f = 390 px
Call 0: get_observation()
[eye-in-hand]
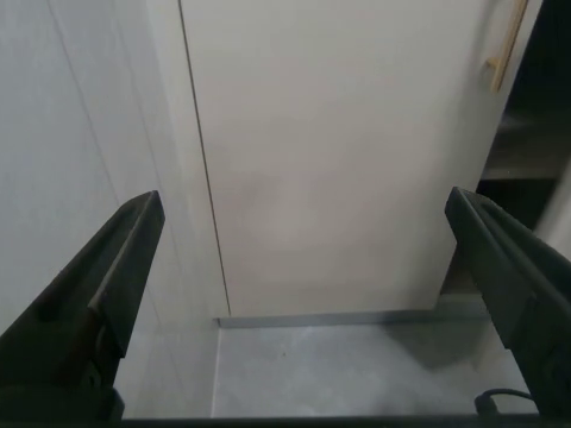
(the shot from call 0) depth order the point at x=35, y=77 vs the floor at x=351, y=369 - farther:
the floor at x=351, y=369
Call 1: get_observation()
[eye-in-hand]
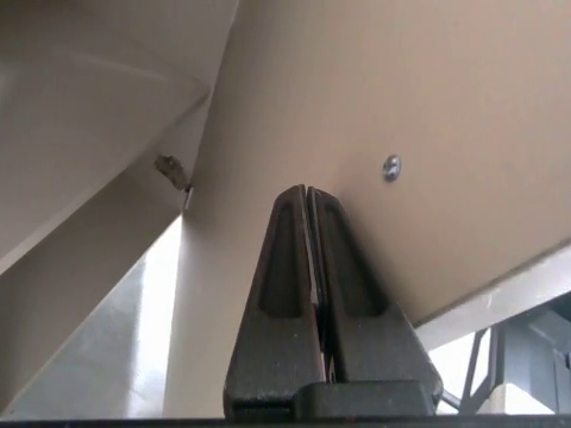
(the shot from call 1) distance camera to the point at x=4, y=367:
485 millimetres
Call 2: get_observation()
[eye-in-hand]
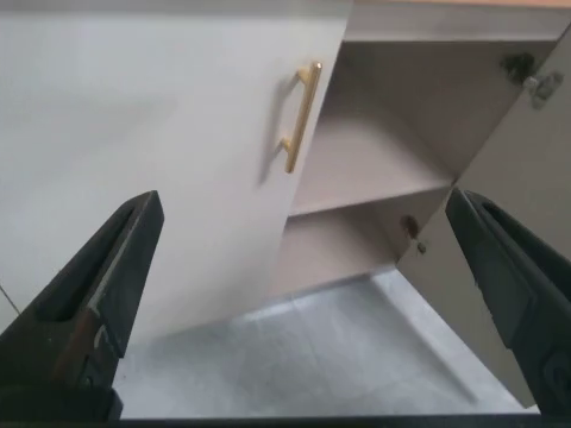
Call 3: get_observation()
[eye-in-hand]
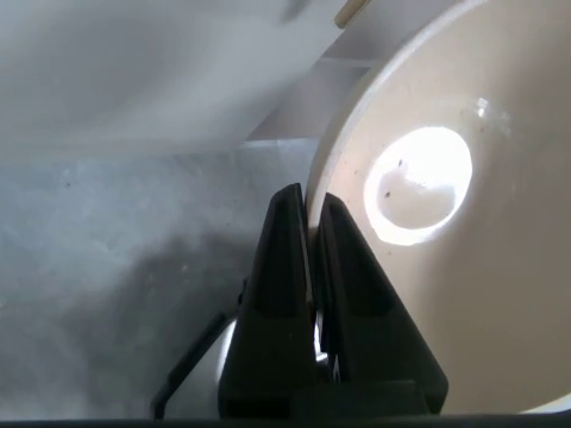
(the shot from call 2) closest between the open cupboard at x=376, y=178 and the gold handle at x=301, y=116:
the gold handle
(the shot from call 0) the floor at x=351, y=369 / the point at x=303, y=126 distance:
502 millimetres
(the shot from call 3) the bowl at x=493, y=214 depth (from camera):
173 millimetres
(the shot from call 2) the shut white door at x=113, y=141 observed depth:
370 millimetres
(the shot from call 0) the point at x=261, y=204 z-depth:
566 millimetres
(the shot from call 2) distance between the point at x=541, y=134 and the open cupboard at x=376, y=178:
270 millimetres
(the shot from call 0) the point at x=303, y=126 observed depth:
491 millimetres
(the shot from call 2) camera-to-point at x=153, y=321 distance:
714 millimetres
